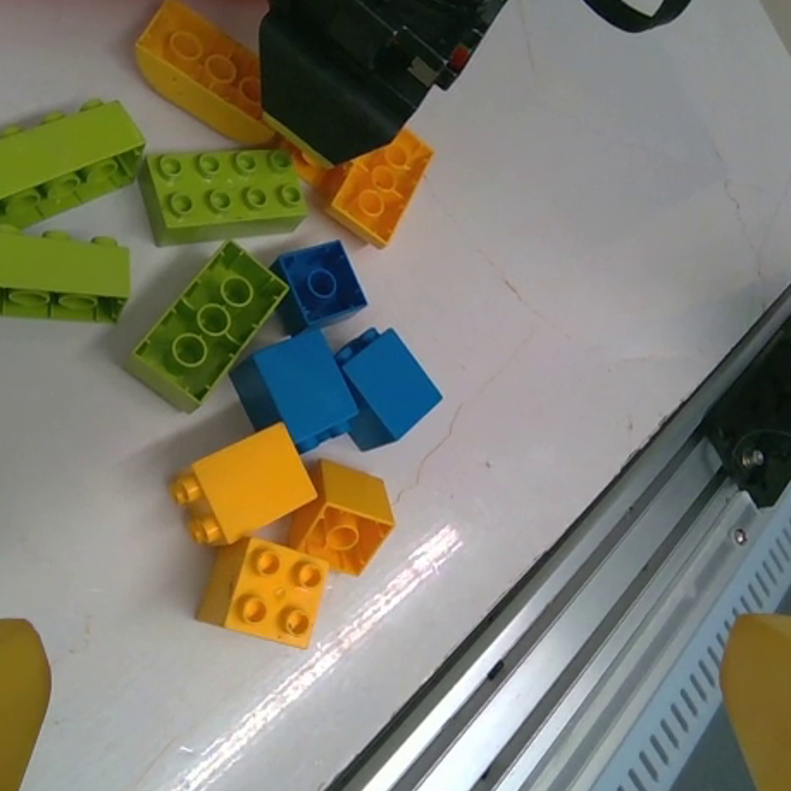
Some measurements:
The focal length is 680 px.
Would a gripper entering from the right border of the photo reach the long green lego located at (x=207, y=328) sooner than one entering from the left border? no
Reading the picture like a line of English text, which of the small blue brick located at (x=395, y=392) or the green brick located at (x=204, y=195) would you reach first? the green brick
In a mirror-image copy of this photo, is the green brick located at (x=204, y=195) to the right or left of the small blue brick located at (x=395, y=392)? right
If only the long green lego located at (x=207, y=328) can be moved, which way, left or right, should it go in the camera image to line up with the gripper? right
